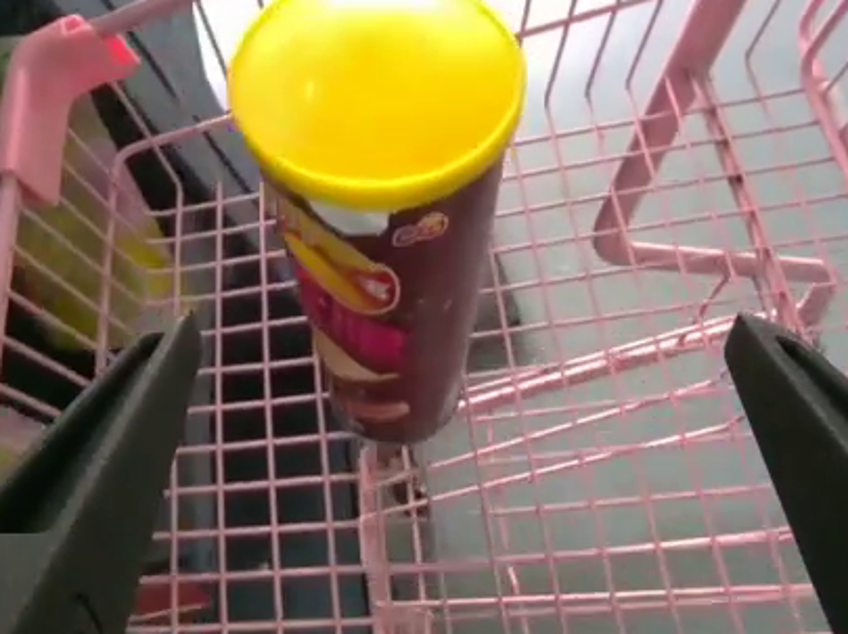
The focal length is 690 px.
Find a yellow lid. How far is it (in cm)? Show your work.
Location: (380, 68)
Opposite edges: (229, 96), (522, 96)
Apparent size = 522 - 229 = 293 px
Real size ~ 6.8 cm
Depth = focal length * real size / apparent size = 690 * 6.8 / 293 = 16.0 cm
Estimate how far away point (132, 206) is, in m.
0.415
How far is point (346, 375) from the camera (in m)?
0.265
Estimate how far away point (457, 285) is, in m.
0.206
